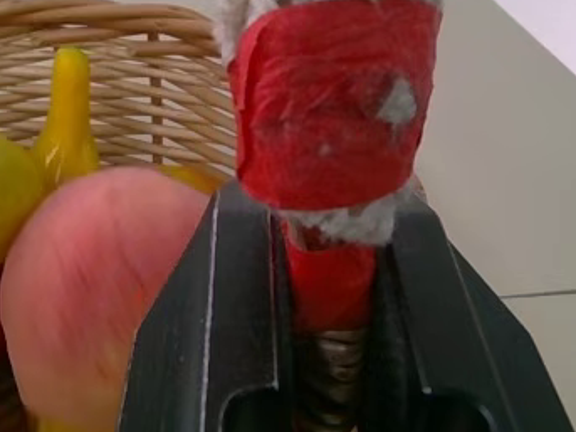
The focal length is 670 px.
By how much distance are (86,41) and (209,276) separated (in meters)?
0.182

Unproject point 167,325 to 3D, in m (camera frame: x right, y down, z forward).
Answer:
(-0.011, 0.010, 0.061)

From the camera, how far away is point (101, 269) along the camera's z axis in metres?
0.134

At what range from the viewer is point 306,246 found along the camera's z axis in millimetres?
64

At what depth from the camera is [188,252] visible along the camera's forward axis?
0.224 ft

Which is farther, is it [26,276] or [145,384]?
[26,276]

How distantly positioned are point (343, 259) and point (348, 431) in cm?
2.2

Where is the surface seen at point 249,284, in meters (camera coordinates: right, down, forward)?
(-0.004, 0.006, 0.064)

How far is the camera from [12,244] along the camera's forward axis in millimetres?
149

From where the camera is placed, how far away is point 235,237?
0.070 m

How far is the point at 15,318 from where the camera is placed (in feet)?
0.452

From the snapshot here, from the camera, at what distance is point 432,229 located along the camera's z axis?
7.2 cm

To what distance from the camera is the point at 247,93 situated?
0.060 metres

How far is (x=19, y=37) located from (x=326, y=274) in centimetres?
19.2

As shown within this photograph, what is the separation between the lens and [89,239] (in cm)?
13.6

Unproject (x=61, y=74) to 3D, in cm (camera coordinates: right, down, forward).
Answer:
(-6.6, -4.1, 18.7)

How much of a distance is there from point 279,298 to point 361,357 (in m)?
0.012

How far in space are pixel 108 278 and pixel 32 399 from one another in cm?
3.3

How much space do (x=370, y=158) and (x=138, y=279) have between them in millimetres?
85

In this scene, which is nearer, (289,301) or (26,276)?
(289,301)
